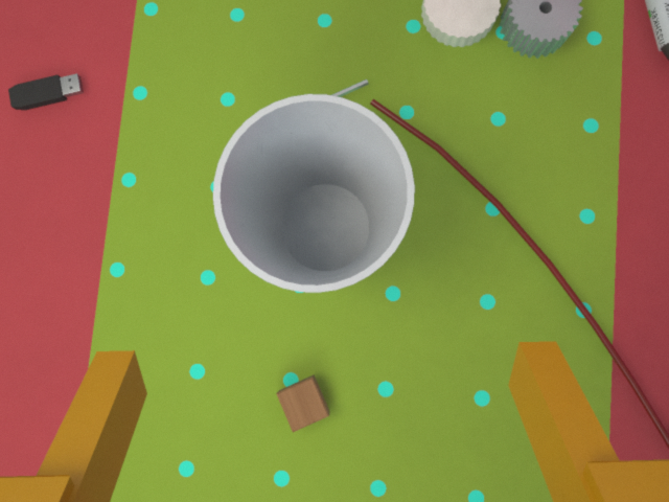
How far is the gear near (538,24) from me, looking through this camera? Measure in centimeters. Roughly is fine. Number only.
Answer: 32
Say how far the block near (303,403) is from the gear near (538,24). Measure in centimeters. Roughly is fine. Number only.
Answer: 27
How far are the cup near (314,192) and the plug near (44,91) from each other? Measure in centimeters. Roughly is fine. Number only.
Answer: 19
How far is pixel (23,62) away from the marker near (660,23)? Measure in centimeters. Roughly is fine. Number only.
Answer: 41
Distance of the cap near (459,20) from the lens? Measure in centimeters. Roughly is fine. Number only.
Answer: 33
